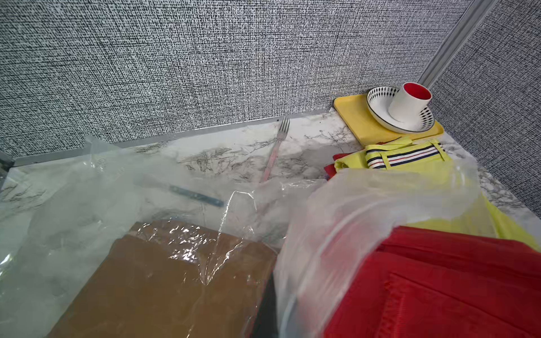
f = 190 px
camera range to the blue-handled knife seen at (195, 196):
0.381 m
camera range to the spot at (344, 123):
0.562 m
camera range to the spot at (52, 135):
0.399 m
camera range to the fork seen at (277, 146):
0.475 m
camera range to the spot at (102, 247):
0.315 m
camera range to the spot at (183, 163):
0.419 m
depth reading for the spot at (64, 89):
0.358 m
